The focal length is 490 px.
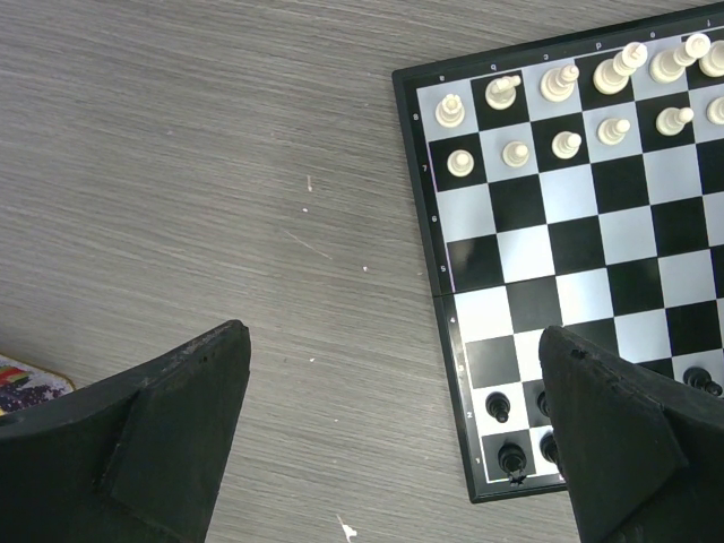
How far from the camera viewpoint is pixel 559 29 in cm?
29.6

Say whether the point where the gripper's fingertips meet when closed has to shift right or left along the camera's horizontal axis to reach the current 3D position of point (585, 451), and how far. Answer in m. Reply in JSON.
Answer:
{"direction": "right", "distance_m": 0.042}

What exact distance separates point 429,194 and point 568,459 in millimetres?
208

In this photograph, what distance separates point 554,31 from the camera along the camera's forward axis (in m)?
0.296

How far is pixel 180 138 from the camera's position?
0.337 metres

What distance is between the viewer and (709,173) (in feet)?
0.907

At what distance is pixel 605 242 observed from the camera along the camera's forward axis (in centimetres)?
28.9

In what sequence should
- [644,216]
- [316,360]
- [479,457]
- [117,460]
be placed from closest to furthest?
[117,460] < [644,216] < [479,457] < [316,360]

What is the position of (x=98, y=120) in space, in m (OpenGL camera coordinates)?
(-0.177, 0.102, -0.344)

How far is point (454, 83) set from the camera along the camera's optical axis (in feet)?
0.963

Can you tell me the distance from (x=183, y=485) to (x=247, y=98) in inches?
10.82

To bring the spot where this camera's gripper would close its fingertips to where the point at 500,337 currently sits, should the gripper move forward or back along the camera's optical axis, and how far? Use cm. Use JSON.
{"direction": "forward", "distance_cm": 15.5}

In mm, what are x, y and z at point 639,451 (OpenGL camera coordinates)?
(50, -32, -83)

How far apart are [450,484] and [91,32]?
0.391 meters

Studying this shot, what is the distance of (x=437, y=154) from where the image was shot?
299 mm

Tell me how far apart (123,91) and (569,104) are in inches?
11.39

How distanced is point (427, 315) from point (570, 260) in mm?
98

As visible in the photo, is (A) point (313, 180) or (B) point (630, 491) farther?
(A) point (313, 180)

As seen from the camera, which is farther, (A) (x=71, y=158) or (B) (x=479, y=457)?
(A) (x=71, y=158)

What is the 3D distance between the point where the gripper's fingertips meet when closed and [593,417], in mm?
63

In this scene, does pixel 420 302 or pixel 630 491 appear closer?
pixel 630 491

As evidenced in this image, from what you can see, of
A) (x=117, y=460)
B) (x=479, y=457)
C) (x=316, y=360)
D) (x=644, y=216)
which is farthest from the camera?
(x=316, y=360)

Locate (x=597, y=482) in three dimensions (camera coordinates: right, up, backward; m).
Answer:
(0.051, -0.046, -0.101)

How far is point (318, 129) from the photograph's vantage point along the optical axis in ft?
1.061

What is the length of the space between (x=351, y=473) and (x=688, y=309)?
0.810ft

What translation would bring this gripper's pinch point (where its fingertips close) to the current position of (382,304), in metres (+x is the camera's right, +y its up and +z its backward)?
(0.005, -0.004, -0.179)

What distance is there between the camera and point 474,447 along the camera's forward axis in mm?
313
